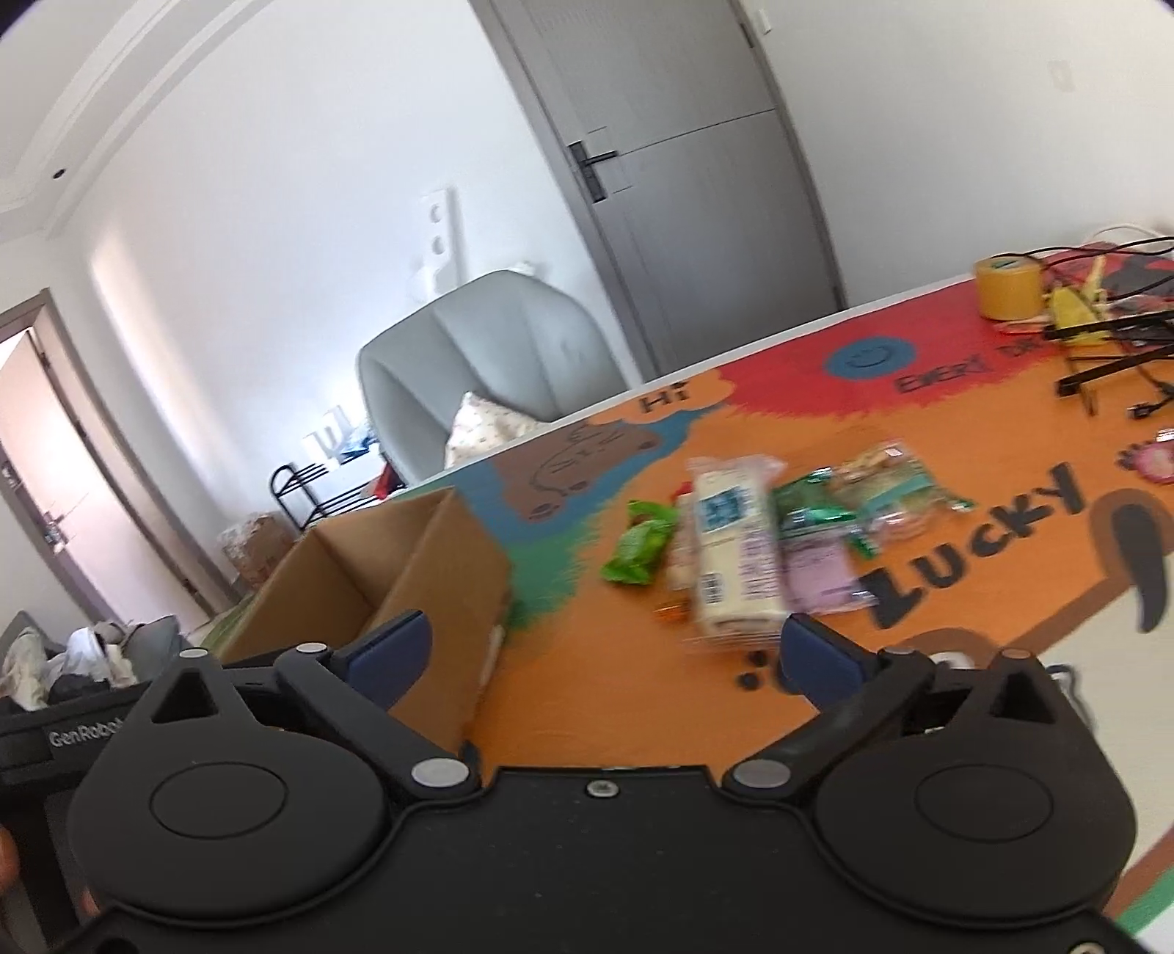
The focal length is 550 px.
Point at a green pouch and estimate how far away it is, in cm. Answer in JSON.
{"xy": [639, 544], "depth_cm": 34.9}
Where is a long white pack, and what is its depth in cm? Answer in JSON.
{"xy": [734, 566], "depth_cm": 27.2}
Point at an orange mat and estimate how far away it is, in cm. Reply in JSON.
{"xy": [588, 705], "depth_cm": 29.2}
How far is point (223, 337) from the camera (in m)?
1.92
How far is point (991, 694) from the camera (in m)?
0.07
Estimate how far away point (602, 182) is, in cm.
171.9
